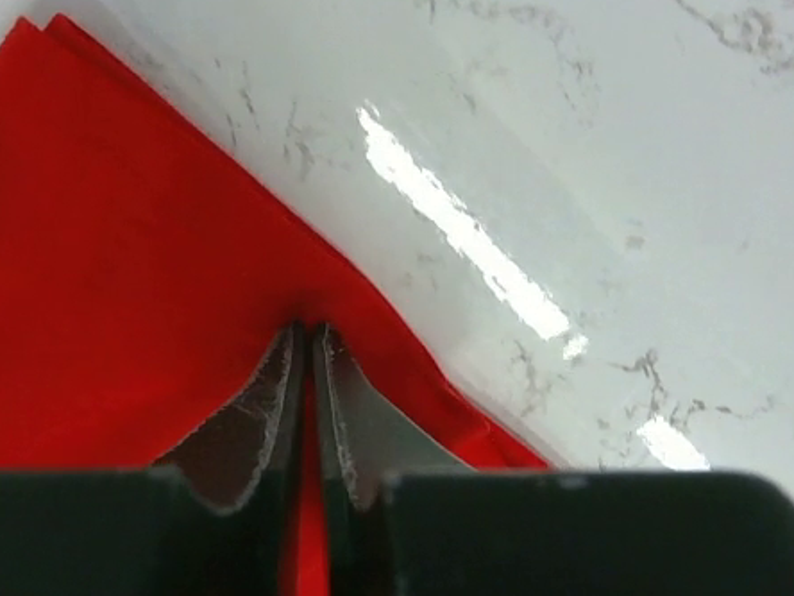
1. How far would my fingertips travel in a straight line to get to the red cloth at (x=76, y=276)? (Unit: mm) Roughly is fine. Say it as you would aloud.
Fifty millimetres.
